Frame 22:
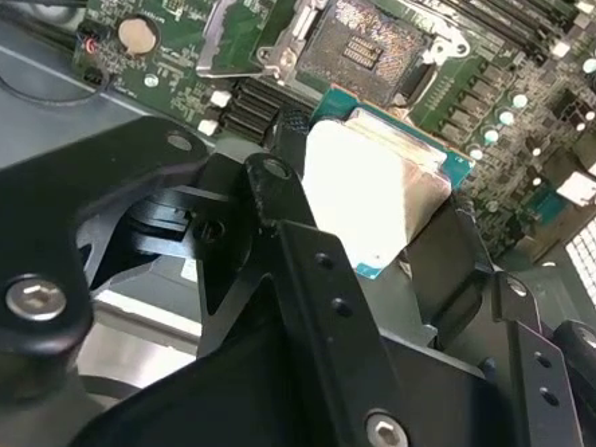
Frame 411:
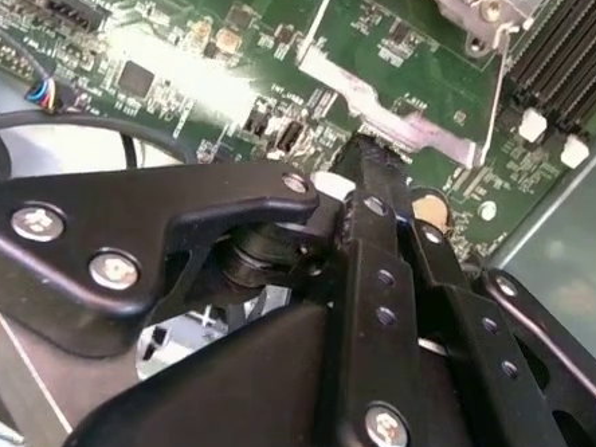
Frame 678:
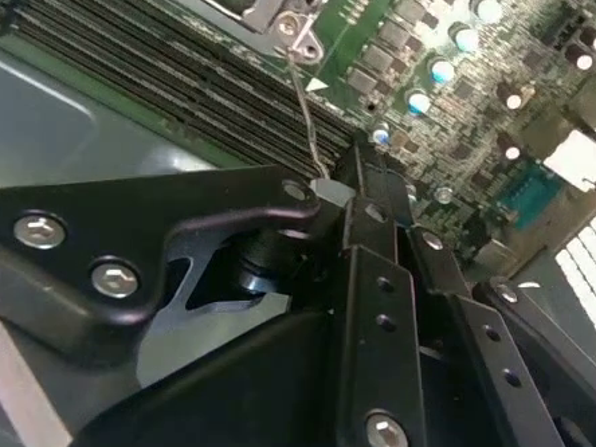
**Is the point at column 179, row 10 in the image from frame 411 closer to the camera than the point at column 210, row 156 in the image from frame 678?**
yep

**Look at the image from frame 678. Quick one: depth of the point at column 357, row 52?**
roughly 19.9 cm

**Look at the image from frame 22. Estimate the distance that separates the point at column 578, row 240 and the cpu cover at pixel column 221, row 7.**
roughly 24.6 cm

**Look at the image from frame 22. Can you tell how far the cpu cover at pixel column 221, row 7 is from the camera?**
roughly 28.4 cm

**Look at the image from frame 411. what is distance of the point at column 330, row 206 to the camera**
roughly 13.0 cm

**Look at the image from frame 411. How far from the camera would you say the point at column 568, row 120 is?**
roughly 18.6 cm

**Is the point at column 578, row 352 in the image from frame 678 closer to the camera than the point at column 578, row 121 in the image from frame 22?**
yep

